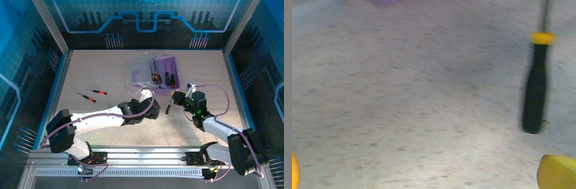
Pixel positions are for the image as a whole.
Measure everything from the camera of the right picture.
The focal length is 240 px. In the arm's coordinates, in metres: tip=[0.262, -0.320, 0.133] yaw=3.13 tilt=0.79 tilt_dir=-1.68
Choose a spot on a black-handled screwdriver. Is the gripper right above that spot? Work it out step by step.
Black-handled screwdriver: at (535, 86)
Where the gripper would land: (404, 161)
Error right in the image ≈ 0.070 m
Error up in the image ≈ 0.042 m
Image right, in the arm's axes = (cos(yaw), sin(yaw)) = (cos(3.13), sin(3.13)) = (-1.000, 0.012)
Image up, in the arm's axes = (-sin(yaw), cos(yaw)) = (-0.012, -1.000)
Move = error right × image right + error up × image up = 0.070 × (-1.000, 0.012) + 0.042 × (-0.012, -1.000) = (-0.071, -0.041) m
New position = tip + move = (0.262, -0.320) + (-0.071, -0.041) = (0.191, -0.361) m
Distance to move = √((-0.071)² + (-0.041)²) = 0.082 m
Lined up (within 0.02 m)? 0.082 ≥ 0.02, so no
